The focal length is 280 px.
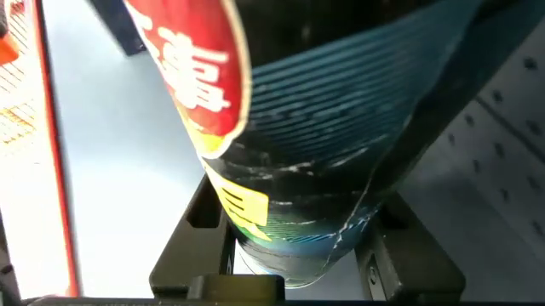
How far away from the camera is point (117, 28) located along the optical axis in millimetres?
277

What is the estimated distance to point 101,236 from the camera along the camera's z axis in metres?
0.236

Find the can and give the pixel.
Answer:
[324, 127]

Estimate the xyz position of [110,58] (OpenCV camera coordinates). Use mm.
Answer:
(-198, -116, 340)

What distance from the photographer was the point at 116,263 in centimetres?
22.5

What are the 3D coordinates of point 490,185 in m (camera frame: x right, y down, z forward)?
(0.162, 0.025, 0.205)

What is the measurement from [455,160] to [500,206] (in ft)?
0.147

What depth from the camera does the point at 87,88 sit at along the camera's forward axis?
317mm

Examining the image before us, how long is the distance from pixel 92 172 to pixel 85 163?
14mm

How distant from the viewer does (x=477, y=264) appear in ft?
0.666

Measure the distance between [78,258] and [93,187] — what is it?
0.063 metres

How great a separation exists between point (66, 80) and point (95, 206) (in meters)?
0.175

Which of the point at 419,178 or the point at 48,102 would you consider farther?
the point at 48,102

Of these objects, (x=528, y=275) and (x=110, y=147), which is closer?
(x=528, y=275)

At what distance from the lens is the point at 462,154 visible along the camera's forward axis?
0.705 feet

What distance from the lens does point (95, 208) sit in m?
0.249

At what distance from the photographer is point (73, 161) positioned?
0.275 meters
